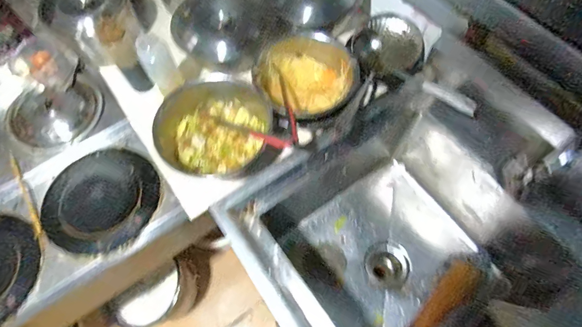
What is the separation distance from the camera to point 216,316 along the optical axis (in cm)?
143.4

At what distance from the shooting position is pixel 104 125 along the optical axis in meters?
0.964

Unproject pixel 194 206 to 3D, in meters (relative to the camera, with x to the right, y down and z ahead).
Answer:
(-0.207, 0.093, 0.766)

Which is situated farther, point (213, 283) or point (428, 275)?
point (213, 283)

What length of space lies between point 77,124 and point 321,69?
2.187 ft

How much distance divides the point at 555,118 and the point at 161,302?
120.8 centimetres

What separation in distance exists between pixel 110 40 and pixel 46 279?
0.546 metres

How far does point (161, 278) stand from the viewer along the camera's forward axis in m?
1.238

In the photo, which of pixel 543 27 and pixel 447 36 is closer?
pixel 543 27

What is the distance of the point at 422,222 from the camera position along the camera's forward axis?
0.999m

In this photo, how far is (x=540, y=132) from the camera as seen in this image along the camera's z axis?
0.741 metres

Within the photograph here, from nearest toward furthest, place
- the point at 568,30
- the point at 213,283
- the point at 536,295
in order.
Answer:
the point at 568,30 < the point at 536,295 < the point at 213,283

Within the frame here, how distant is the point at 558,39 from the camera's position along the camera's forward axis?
2.327 feet

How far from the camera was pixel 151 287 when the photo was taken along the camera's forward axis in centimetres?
123.1

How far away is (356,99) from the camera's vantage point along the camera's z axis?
76.0cm

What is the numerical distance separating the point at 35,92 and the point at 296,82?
2.476ft

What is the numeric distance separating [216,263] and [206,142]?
0.787 metres

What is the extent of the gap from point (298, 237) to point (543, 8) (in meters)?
0.751

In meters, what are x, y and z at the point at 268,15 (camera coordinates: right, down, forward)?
(-0.055, -0.362, 0.871)

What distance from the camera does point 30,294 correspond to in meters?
0.784

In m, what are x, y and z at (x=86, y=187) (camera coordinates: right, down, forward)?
(-0.526, 0.062, 0.913)

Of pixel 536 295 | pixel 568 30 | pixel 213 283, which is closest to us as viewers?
pixel 568 30

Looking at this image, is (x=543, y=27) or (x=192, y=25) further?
(x=192, y=25)
